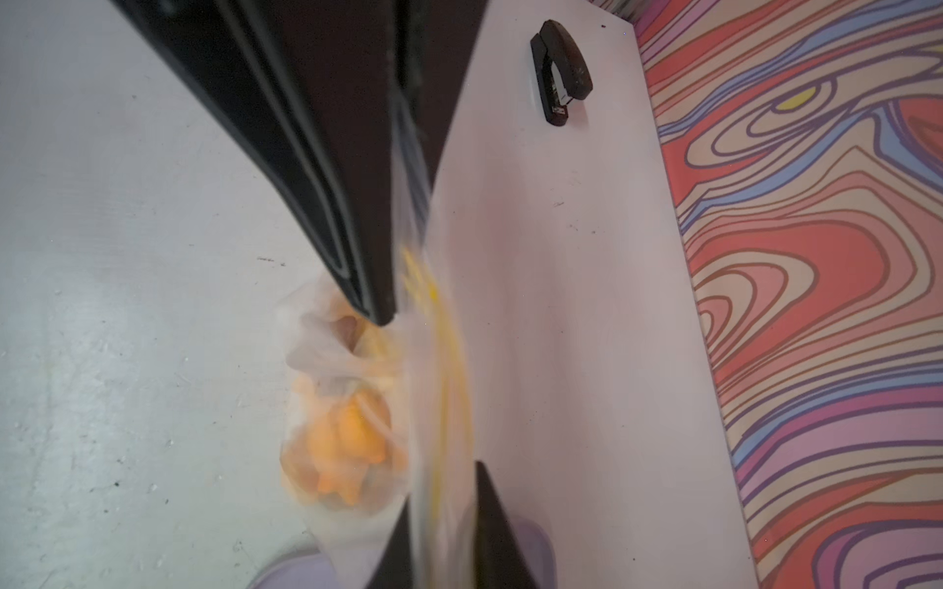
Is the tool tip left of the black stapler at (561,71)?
Yes.
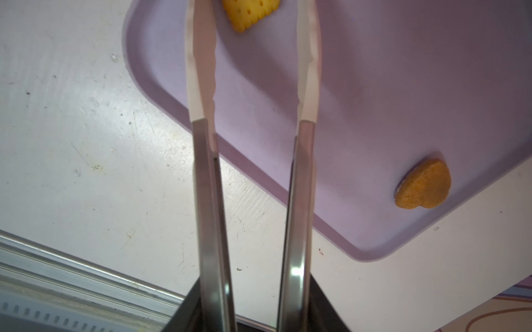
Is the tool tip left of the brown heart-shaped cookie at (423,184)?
Yes.
